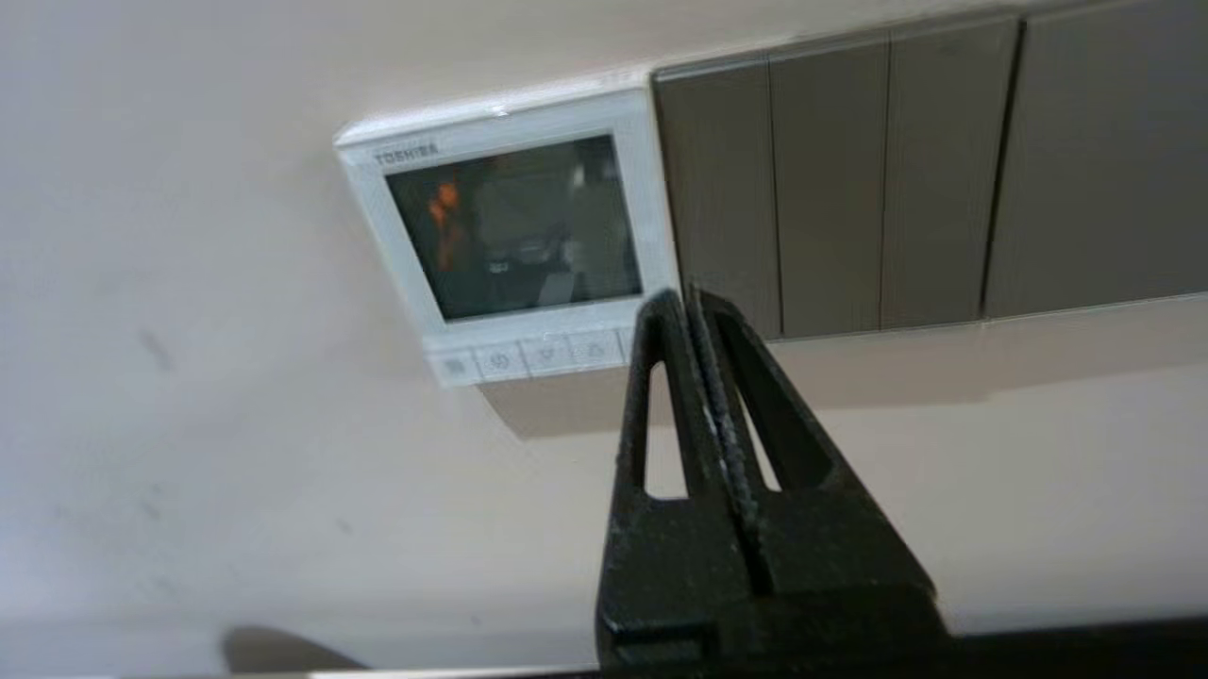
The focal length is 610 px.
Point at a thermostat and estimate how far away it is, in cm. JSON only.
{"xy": [510, 182], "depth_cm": 17.0}
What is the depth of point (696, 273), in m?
0.185
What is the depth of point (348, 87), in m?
0.176
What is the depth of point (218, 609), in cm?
36.9
